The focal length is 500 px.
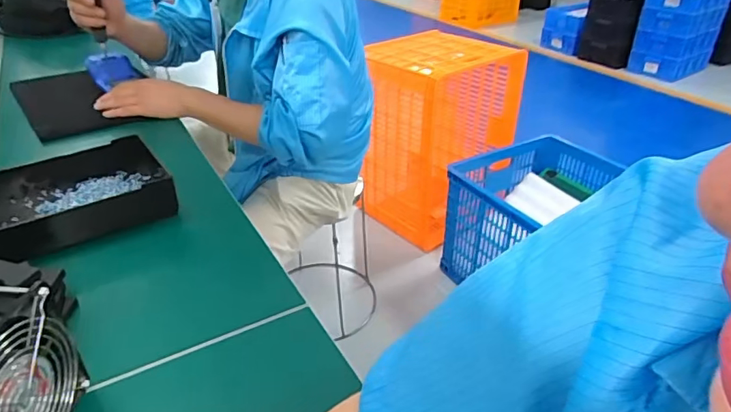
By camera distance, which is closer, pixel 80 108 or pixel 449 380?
pixel 449 380

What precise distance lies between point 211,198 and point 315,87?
289mm

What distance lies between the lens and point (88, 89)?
0.995 m

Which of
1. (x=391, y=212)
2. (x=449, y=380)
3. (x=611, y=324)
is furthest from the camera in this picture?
(x=391, y=212)

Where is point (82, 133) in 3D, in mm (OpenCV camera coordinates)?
(-483, -124, 844)

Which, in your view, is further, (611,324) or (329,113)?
(329,113)

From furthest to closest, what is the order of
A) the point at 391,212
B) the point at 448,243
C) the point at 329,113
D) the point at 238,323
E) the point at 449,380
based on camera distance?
the point at 391,212 > the point at 448,243 > the point at 329,113 > the point at 238,323 > the point at 449,380

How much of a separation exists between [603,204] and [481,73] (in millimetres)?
1631

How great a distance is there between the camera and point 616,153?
244.9cm

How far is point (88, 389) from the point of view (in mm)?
421

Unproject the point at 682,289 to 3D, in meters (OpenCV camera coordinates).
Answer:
(0.106, 0.028, 0.165)

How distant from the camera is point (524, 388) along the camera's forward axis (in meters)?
0.220

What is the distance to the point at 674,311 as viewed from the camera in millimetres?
165

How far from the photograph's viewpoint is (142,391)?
432 millimetres

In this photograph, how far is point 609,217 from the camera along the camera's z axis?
0.220m

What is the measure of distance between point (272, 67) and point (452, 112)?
1071 millimetres

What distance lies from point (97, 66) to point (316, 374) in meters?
0.857

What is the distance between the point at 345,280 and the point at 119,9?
993mm

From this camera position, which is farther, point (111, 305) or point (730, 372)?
point (111, 305)

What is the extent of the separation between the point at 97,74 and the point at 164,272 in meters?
0.639

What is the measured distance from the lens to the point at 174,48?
1071 millimetres

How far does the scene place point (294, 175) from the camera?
106.8 cm

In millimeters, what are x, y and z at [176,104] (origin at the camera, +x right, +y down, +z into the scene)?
(-342, -185, 899)
